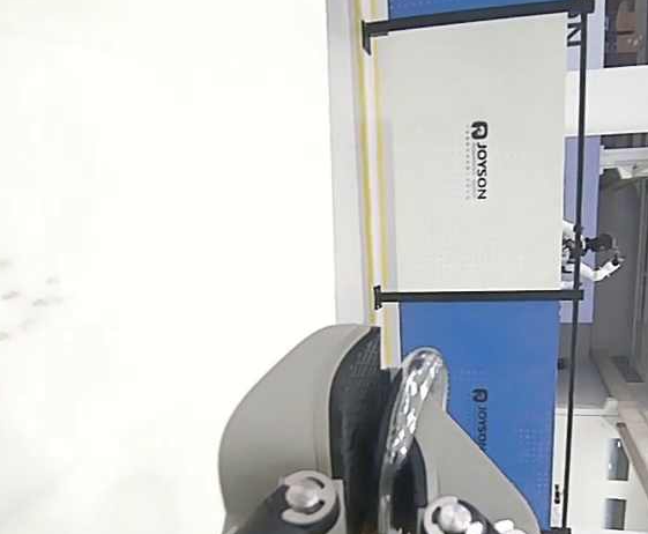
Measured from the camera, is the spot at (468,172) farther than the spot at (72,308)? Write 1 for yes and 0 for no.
1
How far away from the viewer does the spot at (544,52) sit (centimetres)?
316
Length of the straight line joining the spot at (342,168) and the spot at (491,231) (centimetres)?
96
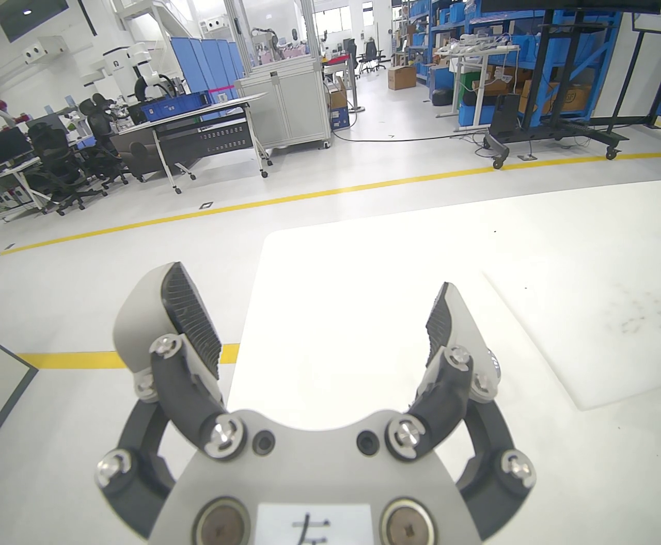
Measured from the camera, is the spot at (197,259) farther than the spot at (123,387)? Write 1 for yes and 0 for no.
1
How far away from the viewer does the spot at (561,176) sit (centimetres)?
174
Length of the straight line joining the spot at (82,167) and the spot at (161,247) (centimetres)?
262
